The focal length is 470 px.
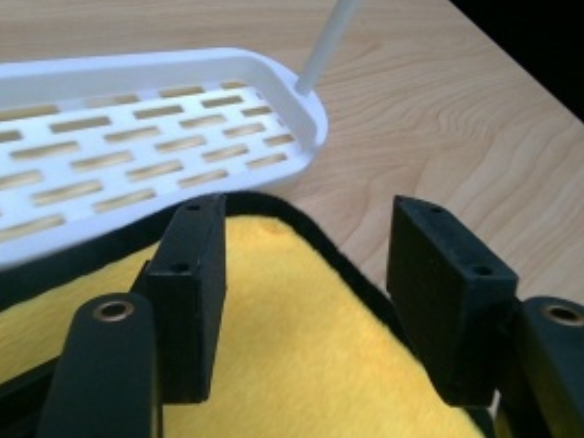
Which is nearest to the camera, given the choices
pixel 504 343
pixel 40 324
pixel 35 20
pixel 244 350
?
pixel 504 343

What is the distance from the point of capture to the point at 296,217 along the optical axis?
180mm

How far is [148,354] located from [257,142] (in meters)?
0.148

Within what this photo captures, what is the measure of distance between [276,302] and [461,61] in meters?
0.296

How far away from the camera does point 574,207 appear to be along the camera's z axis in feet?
1.016

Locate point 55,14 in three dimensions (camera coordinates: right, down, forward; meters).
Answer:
(-0.110, -0.096, 0.210)

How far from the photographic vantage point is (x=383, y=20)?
1.171ft

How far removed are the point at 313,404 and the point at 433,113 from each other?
21.8 cm

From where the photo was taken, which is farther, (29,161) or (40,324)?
(29,161)

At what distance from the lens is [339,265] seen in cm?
17.7

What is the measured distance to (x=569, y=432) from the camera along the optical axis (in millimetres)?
53

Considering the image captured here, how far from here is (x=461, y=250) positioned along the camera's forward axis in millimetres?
80

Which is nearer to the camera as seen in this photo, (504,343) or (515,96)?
(504,343)

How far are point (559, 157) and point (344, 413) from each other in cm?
28.1

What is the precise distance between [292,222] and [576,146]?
11.52 inches

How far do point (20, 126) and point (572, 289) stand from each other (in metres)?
0.268

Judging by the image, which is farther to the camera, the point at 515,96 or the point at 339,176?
the point at 515,96

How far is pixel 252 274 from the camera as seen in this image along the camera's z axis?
0.514 feet

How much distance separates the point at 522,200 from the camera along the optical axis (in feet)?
0.942

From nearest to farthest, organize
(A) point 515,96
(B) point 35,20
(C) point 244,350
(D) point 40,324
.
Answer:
(D) point 40,324
(C) point 244,350
(B) point 35,20
(A) point 515,96

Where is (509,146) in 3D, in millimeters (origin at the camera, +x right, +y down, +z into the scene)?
(144, -49, 321)

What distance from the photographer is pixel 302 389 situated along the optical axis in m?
0.145

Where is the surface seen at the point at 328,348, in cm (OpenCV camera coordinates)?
(1.2, 4.2, 15.6)
